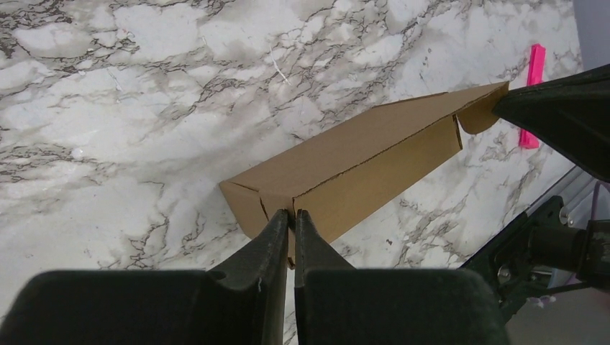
What is the distance between the camera and the surface at x=444, y=144? Use mm.
Answer:
Roughly 241mm.
What is the depth value of the surface at x=52, y=80? Use mm.
Answer:
Roughly 206mm.
Can you tell how far the surface at x=199, y=260 is from the camera? Use mm.
Answer:
Roughly 254mm.
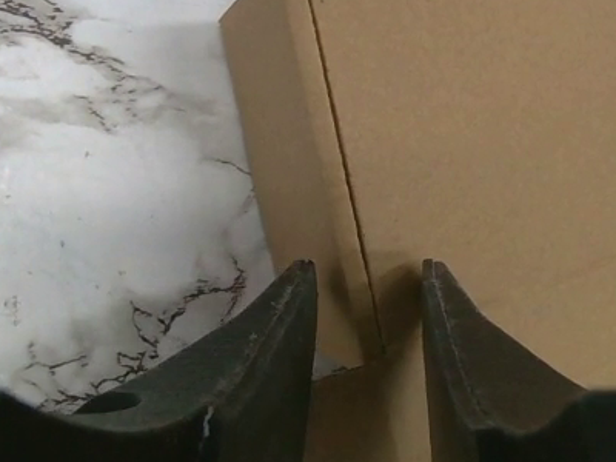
What is the distance between the camera and the surface at x=379, y=120? Use mm.
Answer:
Roughly 145mm.
What is the depth value of the surface at x=424, y=96? Use mm.
Answer:
Roughly 149mm.
Can you tell how far the surface at x=180, y=48 is from the camera? Use mm.
Answer:
Roughly 184mm.
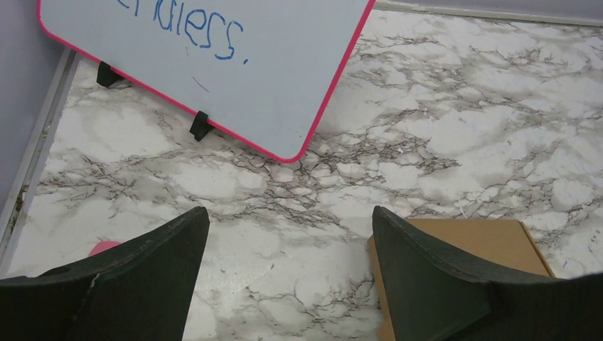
What is the distance between the camera and the surface at x=136, y=109? Use mm.
Answer:
Roughly 414mm.
What is the depth value of the surface at x=504, y=199? Use mm.
Answer:
Roughly 429mm.
Can you tell how far the surface at x=478, y=317 is from the camera? Use mm.
Answer:
Roughly 61mm.
